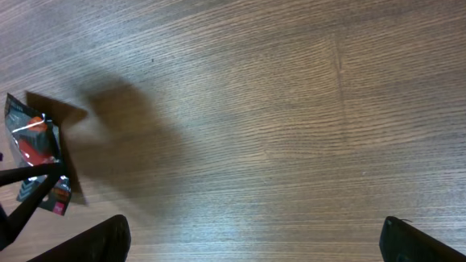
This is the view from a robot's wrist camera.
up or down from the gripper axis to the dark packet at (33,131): down
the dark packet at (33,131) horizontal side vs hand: left
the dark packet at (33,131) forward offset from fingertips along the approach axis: 7.6 inches
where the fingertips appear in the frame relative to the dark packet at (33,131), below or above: below
